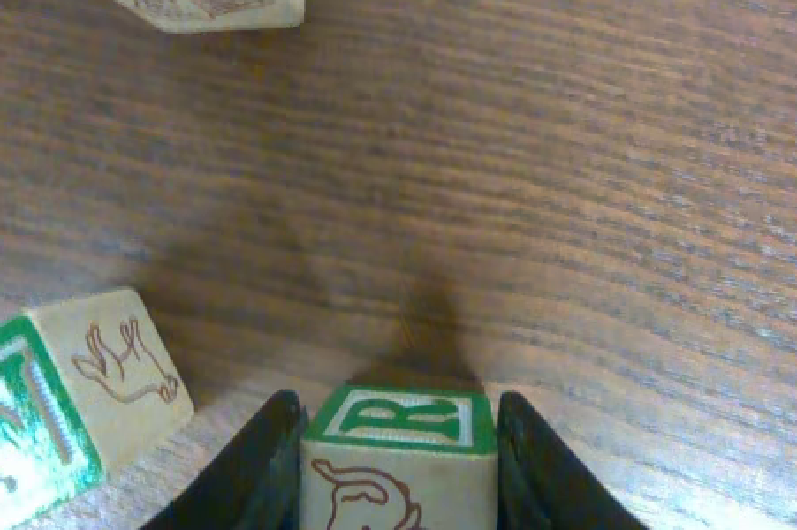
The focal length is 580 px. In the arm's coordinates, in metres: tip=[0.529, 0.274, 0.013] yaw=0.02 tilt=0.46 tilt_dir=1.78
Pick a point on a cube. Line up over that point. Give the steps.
Cube: at (396, 444)
Going straight down, the gripper lands at: (393, 421)
Error right in the image ≈ 0.002 m
Error up in the image ≈ 0.002 m
Image right, in the arm's axes = (cos(yaw), sin(yaw)) = (cos(0.02), sin(0.02)) = (1.000, 0.020)
Image up, in the arm's axes = (-sin(yaw), cos(yaw)) = (-0.020, 1.000)
Move = error right · image right + error up · image up = 0.002 · (1.000, 0.020) + 0.002 · (-0.020, 1.000) = (0.002, 0.002) m
Target = tip + move = (0.529, 0.274) + (0.002, 0.002) = (0.531, 0.276) m
Distance to move = √(0.002² + 0.002²) = 0.003 m
Already lined up (within 0.02 m)? 0.003 < 0.02, so yes
